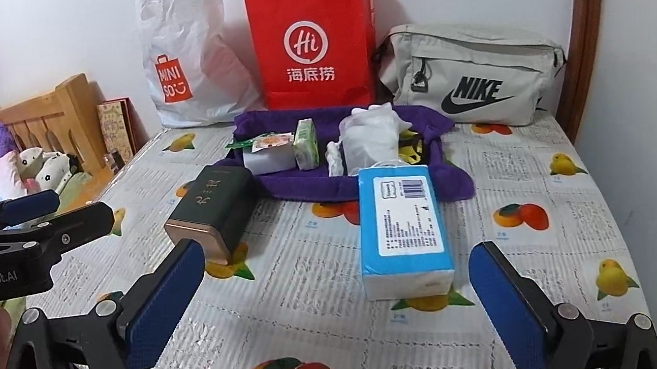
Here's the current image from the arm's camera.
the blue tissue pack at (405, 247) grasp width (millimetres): 87
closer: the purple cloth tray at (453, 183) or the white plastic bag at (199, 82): purple cloth tray
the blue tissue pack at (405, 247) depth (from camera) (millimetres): 289
